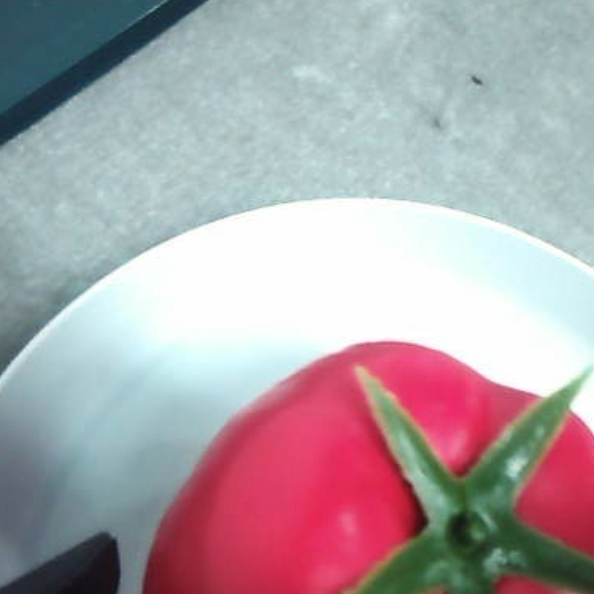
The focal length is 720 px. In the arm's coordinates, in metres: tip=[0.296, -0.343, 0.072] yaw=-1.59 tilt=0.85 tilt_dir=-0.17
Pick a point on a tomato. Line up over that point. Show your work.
Tomato: at (372, 563)
Where the gripper would land: (394, 548)
Gap right in the image ~ -0.008 m
Gap up in the image ~ -0.008 m
Image right, in the arm's axes = (cos(yaw), sin(yaw)) = (cos(-1.59), sin(-1.59)) = (-0.019, -1.000)
Image up, in the arm's axes = (-sin(yaw), cos(yaw)) = (1.000, -0.019)
Move = gap right * image right + gap up * image up = -0.008 * (-0.019, -1.000) + (-0.008) * (1.000, -0.019) = (-0.008, 0.008) m
Target = tip + move = (0.296, -0.343) + (-0.008, 0.008) = (0.288, -0.335) m
Distance to move = sqrt((-0.008)**2 + 0.008**2) = 0.011 m
Lined up before the move (within 0.02 m)? 0.011 < 0.02, so yes
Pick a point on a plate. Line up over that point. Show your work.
Plate: at (185, 310)
Where the gripper would land: (394, 548)
Gap right in the image ~ -0.044 m
Gap up in the image ~ 0.061 m
Image right, in the arm's axes = (cos(yaw), sin(yaw)) = (cos(-1.59), sin(-1.59)) = (-0.019, -1.000)
Image up, in the arm's axes = (-sin(yaw), cos(yaw)) = (1.000, -0.019)
Move = gap right * image right + gap up * image up = -0.044 * (-0.019, -1.000) + 0.061 * (1.000, -0.019) = (0.062, 0.043) m
Target = tip + move = (0.296, -0.343) + (0.062, 0.043) = (0.358, -0.300) m
Distance to move = sqrt(0.062**2 + 0.043**2) = 0.075 m
Lined up before the move (within 0.02 m)? 0.075 >= 0.02, so no
